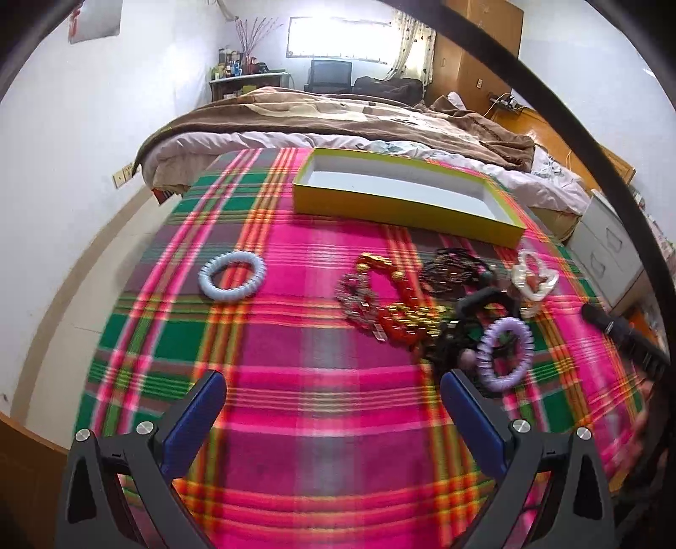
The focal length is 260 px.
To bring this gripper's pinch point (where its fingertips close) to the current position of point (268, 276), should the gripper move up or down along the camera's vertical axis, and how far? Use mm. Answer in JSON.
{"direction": "up", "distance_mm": 50}

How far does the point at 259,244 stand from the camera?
231 mm

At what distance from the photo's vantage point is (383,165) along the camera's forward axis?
349 millimetres

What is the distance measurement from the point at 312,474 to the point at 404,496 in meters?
0.051

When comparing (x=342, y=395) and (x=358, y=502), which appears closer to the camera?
(x=358, y=502)

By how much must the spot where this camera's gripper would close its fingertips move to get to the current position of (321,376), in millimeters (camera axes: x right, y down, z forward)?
(-8, 14, 22)

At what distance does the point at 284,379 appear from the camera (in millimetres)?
148

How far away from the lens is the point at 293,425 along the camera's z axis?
5.11 inches

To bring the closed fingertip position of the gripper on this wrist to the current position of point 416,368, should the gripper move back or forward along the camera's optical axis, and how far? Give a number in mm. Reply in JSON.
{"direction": "forward", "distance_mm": 30}

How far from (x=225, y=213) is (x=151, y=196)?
158.6 centimetres

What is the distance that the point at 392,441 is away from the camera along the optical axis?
0.417 ft

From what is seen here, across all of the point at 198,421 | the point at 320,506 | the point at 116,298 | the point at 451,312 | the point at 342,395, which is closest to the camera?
the point at 198,421

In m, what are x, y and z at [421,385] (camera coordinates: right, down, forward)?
(0.054, 0.057, 0.152)

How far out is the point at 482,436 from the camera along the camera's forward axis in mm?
69

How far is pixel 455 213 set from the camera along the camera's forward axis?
245 millimetres

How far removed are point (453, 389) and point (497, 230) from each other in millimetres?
238

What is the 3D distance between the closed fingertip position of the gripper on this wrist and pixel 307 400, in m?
0.032

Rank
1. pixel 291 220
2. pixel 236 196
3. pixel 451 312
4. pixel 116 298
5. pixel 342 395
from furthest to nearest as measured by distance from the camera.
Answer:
1. pixel 116 298
2. pixel 236 196
3. pixel 291 220
4. pixel 451 312
5. pixel 342 395

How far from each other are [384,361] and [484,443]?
98mm

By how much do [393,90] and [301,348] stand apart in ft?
8.771

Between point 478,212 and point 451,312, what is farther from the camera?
point 478,212

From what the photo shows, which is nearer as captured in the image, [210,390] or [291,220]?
[210,390]

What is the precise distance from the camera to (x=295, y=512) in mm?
96

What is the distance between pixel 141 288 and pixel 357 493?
8.87 inches

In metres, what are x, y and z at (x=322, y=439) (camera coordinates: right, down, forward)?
(-0.007, 0.078, 0.126)

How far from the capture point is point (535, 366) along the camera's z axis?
16.2 centimetres

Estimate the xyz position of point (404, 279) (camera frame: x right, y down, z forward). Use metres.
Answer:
(0.056, -0.013, 0.204)
